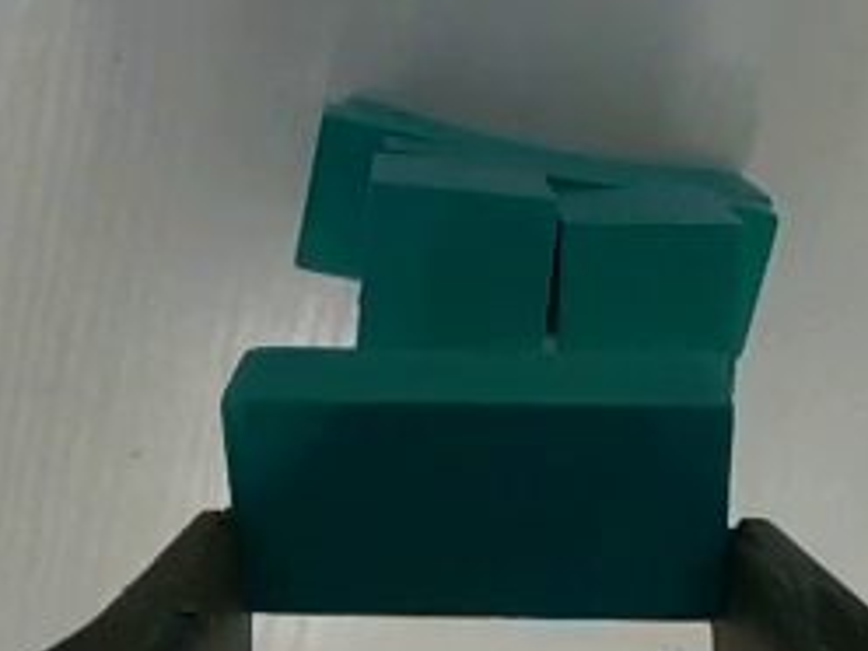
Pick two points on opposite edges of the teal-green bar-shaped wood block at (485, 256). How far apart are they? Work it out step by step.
Physical size ≈ 2.5 cm
Edges: (364, 247), (552, 262)
Size in pixels = √((552 - 364)² + (262 - 247)²) = 189 px
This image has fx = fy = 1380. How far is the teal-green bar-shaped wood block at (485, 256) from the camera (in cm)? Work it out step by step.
Depth = focal length · physical size / size in pixels = 1380 · 2.5 / 189 = 18.3 cm
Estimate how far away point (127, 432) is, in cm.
26.3
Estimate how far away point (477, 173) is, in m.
0.194
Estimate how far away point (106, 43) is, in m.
0.241
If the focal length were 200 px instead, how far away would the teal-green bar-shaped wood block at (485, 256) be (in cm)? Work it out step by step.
Depth = focal length · physical size / size in pixels = 200 · 2.5 / 189 = 2.6 cm
